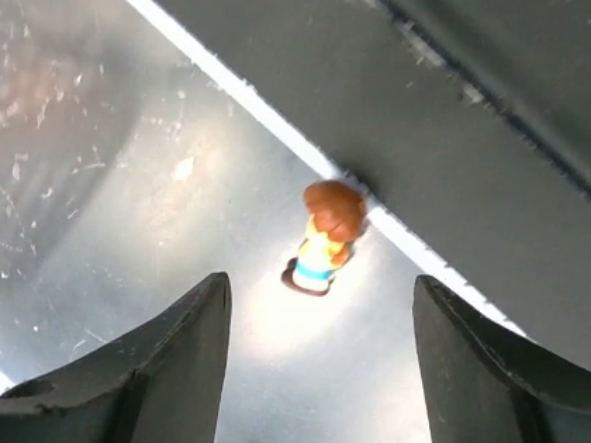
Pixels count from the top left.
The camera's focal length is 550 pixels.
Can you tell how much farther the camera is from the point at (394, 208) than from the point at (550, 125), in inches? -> 1.5 inches.
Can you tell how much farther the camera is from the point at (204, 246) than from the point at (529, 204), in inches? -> 3.2 inches.
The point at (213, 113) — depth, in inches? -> 9.3 inches.
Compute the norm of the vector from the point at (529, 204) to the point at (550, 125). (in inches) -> 1.2 inches.
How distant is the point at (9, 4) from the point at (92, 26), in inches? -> 1.9 inches.
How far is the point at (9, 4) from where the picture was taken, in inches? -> 10.1 inches.
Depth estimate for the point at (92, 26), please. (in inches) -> 9.5 inches.
